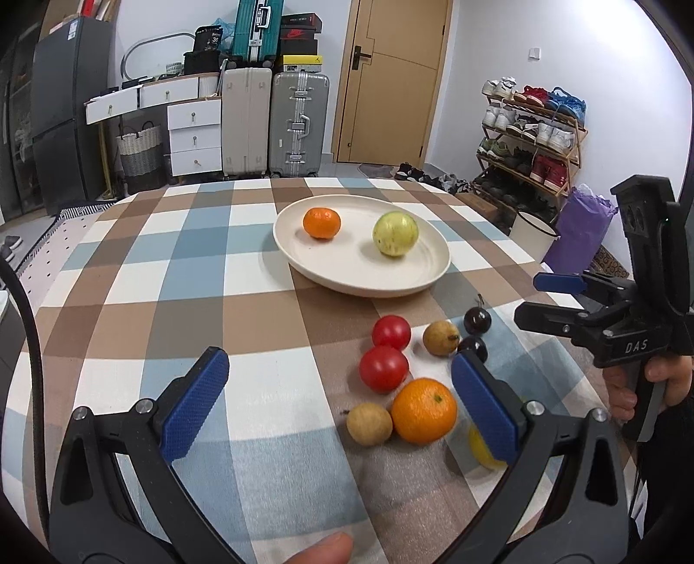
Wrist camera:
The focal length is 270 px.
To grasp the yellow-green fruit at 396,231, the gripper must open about 5.1 centimetres.
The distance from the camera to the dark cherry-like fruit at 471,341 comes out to 18.8 centimetres.
